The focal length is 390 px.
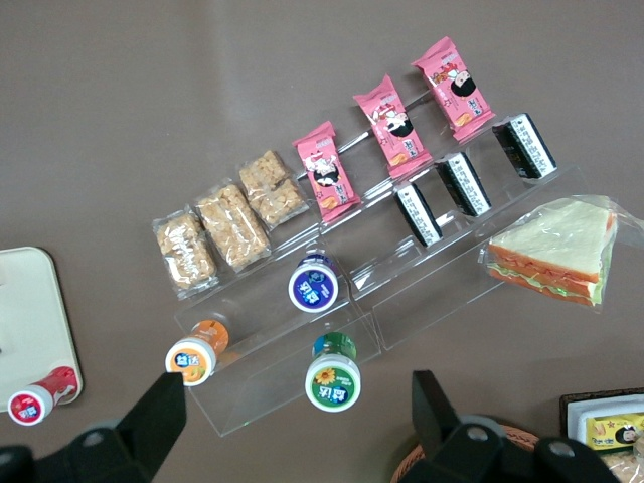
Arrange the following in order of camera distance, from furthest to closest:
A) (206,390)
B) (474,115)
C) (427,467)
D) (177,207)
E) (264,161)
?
1. (206,390)
2. (177,207)
3. (264,161)
4. (474,115)
5. (427,467)

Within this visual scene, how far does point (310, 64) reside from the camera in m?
0.561

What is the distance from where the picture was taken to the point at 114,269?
61.5 cm

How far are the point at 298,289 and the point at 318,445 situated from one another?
1.181 ft

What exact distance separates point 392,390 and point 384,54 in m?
0.518

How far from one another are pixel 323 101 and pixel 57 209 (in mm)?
448

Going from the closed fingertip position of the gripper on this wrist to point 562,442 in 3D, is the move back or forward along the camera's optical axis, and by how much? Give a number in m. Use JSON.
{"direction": "back", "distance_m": 0.065}

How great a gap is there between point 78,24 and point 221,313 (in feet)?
1.577

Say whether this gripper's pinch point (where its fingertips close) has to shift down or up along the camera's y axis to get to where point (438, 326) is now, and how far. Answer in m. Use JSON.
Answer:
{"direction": "down", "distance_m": 0.080}

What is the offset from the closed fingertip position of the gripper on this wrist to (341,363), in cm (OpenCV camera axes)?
(2.4, 6.5, 22.2)

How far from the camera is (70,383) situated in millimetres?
624

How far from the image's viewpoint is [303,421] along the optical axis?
64.1cm

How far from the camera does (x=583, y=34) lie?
1.776 feet

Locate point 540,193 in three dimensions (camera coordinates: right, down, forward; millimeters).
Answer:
(246, -56, 442)

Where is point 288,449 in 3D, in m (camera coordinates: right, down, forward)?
(-0.064, 0.349, 0.649)

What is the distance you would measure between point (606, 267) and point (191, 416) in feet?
2.057

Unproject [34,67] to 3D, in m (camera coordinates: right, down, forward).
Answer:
(-0.438, -0.262, 0.577)

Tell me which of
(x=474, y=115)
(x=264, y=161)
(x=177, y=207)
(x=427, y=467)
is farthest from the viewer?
(x=177, y=207)

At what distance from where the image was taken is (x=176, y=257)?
0.549 metres

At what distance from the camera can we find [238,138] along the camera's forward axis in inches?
22.82

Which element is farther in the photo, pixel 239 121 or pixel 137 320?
pixel 137 320

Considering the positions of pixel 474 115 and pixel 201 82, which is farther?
pixel 201 82

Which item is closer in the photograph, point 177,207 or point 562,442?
point 562,442

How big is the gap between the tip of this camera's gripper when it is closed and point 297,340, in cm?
47.8

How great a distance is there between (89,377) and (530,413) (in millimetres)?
731

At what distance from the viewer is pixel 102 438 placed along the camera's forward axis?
0.097 m

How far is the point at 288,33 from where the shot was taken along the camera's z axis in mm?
557
